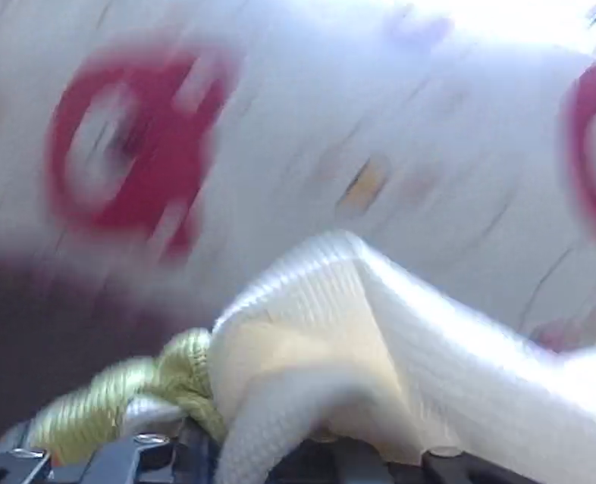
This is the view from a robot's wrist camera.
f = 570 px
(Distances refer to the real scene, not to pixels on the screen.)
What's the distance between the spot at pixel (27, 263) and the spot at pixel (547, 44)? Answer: 0.674 m
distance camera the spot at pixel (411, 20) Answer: 0.606 m
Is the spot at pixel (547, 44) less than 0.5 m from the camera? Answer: No
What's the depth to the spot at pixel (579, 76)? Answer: 0.602 m
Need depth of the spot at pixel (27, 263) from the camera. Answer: 0.618 m
